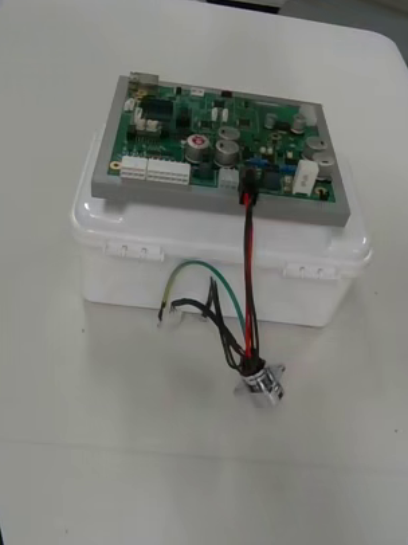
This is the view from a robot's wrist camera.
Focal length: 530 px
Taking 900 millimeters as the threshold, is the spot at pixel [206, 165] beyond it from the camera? no
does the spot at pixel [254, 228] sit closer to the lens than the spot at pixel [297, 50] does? yes
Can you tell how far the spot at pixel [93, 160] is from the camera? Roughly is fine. roughly 478 millimeters
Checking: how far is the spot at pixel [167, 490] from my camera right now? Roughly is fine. roughly 388 millimeters
